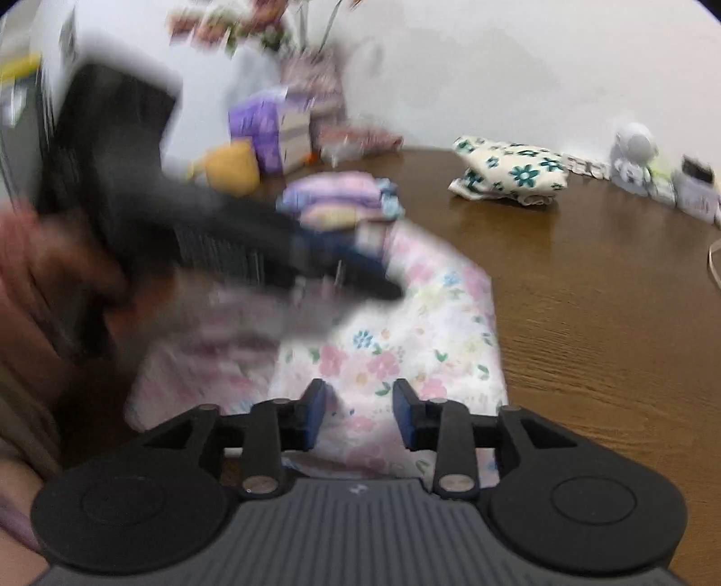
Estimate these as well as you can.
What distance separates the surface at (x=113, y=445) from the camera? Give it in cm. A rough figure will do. 18
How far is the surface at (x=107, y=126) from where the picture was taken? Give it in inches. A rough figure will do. 4
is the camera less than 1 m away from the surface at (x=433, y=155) Yes
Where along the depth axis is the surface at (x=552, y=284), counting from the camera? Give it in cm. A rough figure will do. 27
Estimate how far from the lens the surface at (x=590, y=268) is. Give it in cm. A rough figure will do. 28
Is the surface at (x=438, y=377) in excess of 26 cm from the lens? No
